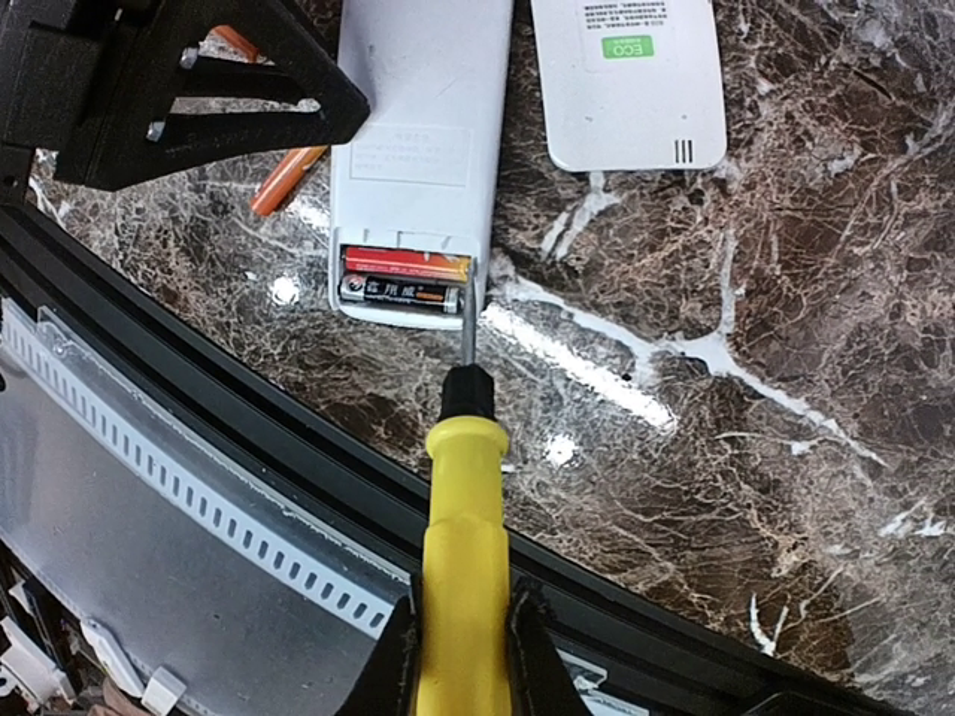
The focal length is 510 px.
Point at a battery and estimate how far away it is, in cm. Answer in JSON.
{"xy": [396, 261], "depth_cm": 16.8}
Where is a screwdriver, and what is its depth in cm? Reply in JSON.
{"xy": [466, 582], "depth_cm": 8.5}
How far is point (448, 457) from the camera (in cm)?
10.6
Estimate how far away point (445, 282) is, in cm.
16.9
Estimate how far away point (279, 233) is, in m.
0.191
